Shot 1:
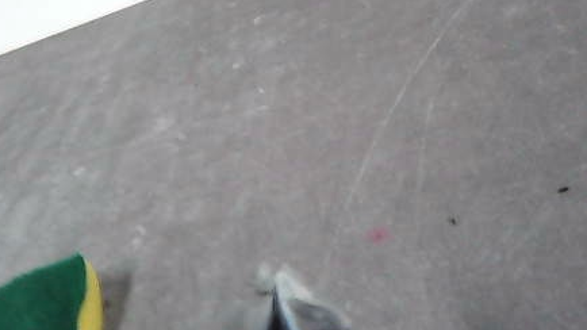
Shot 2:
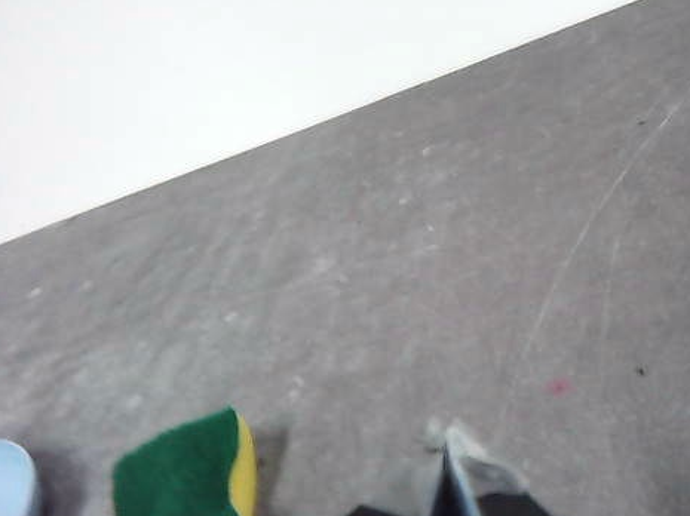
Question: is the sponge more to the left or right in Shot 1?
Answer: Left

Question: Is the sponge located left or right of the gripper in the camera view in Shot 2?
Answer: Left

